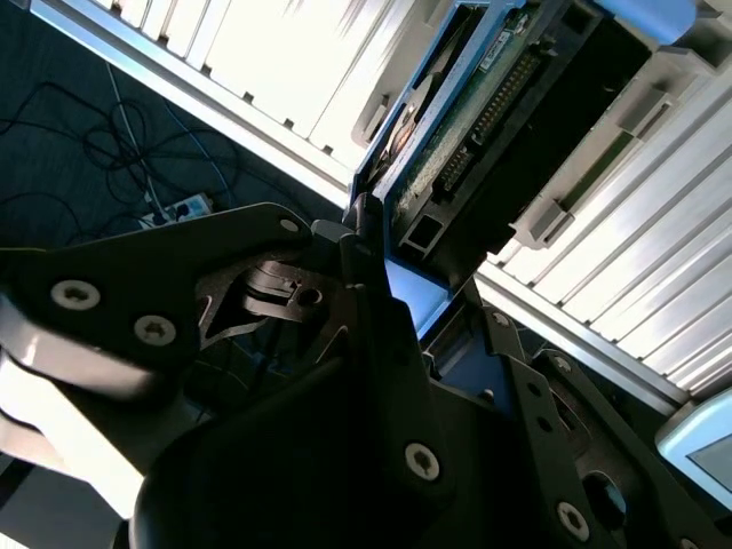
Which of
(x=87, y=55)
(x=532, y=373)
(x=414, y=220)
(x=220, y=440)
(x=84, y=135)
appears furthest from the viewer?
(x=84, y=135)

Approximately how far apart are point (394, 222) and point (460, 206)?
2.5 cm

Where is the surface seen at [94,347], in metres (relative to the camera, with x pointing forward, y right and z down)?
(0.063, -0.038, 0.011)

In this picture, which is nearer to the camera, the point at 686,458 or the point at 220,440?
the point at 220,440

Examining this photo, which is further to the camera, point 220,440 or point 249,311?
point 249,311

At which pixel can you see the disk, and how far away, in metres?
(474,133), 0.120 metres

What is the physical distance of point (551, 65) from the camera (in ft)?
0.354

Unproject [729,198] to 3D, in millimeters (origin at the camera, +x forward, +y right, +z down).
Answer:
(396, 323, -65)

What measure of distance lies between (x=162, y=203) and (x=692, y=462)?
1.347 metres

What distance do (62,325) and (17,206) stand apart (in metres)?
1.673

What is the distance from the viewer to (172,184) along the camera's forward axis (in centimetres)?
131.2

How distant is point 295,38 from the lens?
35.8cm

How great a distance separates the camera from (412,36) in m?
0.342

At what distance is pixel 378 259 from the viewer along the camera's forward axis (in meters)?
0.116

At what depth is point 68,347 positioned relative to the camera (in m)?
0.063

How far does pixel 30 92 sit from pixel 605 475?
61.08 inches

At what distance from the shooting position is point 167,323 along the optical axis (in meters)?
0.072

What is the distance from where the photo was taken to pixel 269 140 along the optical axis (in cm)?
40.3
